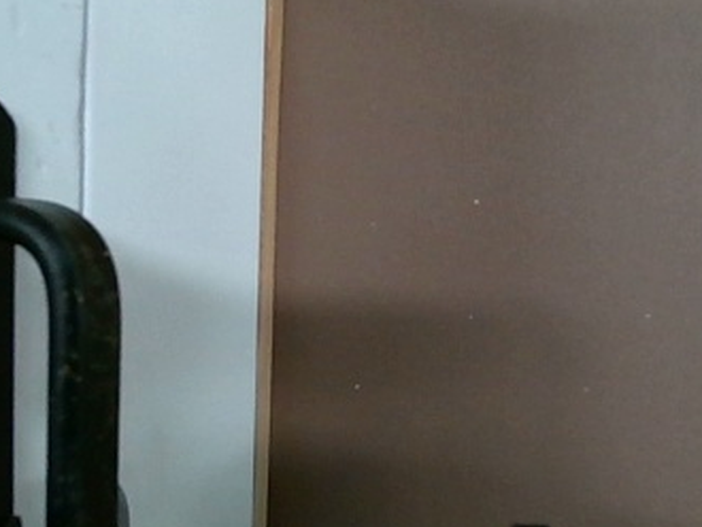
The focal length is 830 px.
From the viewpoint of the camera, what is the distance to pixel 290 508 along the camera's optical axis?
302 millimetres

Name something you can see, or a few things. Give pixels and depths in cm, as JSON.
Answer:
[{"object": "handle", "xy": [75, 443], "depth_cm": 13.3}]

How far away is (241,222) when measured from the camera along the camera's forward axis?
268mm

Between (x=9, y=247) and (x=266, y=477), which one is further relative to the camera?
(x=266, y=477)

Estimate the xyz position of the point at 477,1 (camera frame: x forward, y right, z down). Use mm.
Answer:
(274, 42, -87)

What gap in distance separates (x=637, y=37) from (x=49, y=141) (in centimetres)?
18.1

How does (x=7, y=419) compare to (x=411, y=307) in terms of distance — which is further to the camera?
(x=411, y=307)

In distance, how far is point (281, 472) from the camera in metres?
0.302

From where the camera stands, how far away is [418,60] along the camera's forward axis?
0.922 feet

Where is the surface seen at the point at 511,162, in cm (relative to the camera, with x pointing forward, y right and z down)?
(27.3, 5.2, -3.3)

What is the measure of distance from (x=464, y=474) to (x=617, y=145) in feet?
0.392

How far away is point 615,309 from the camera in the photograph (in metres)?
0.264

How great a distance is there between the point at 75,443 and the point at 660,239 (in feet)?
0.634

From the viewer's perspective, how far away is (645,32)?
0.259 meters

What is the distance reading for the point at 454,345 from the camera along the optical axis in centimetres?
28.1

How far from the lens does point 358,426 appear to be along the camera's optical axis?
0.959ft

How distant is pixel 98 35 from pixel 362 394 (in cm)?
15.6

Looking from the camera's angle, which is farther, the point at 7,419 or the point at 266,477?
the point at 266,477
